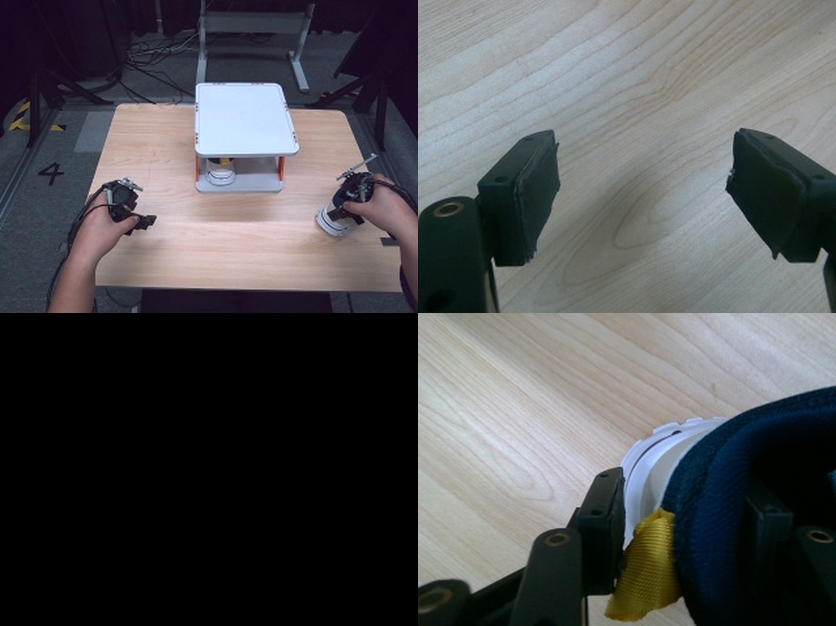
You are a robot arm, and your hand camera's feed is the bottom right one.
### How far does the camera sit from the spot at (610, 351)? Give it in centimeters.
15.8cm

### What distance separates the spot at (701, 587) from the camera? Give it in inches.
2.5in

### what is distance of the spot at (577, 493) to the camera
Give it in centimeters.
16.4cm

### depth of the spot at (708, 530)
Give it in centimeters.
6.6cm

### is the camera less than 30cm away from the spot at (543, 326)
yes

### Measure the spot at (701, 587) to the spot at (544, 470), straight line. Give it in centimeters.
12.3cm

